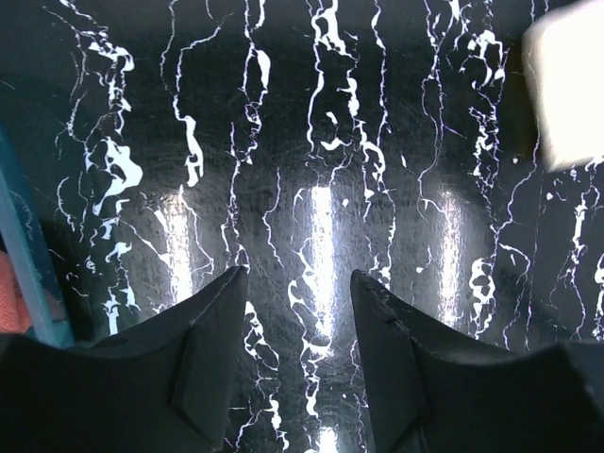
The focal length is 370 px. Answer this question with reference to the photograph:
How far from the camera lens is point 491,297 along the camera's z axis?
1.104 feet

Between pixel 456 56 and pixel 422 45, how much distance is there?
3.0 centimetres

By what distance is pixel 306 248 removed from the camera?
0.998 feet

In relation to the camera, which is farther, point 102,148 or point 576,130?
point 576,130

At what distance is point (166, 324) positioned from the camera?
0.276 feet

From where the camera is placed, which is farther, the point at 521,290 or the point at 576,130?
the point at 521,290

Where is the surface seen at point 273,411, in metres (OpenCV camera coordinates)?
(-0.027, 0.161, 0.325)

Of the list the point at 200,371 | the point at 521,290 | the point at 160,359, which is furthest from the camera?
the point at 521,290

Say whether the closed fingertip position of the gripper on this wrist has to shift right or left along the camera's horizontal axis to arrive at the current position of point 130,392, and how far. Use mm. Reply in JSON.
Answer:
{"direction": "left", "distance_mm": 23}

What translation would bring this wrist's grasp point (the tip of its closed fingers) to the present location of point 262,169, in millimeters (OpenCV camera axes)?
(-30, -67, 139)

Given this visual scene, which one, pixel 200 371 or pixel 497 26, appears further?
pixel 497 26

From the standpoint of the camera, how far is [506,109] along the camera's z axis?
0.308 meters

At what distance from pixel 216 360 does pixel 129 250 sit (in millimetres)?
218

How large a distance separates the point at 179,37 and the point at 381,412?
27.7 cm

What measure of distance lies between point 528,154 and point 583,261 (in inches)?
4.76

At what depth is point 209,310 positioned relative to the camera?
9.4cm

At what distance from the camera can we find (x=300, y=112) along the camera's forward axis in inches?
11.23

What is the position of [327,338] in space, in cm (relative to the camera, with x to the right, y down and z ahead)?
(2.1, 9.4, 32.1)

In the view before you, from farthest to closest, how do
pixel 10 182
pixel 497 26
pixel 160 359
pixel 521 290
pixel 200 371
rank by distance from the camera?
pixel 521 290 → pixel 497 26 → pixel 10 182 → pixel 200 371 → pixel 160 359

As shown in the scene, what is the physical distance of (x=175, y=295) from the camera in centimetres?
29.5

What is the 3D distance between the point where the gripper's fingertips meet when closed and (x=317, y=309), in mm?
173

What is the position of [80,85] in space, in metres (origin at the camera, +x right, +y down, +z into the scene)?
(-0.160, -0.104, 0.261)

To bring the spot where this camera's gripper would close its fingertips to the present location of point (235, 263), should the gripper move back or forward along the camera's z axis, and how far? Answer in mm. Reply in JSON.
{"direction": "forward", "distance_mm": 149}

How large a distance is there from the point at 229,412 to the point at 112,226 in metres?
0.186

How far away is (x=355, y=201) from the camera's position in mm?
303

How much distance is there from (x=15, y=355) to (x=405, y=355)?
6.0 centimetres

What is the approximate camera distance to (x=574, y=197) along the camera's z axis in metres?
0.331
